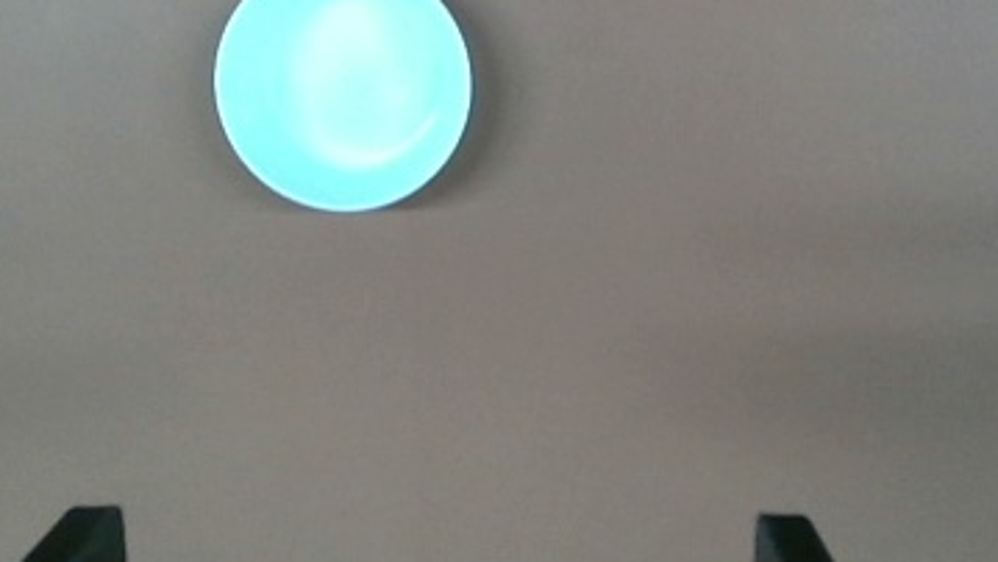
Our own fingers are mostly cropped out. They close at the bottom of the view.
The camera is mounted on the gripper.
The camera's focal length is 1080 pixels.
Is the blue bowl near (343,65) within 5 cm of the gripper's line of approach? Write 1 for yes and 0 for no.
0

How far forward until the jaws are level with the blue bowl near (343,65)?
38.8 cm

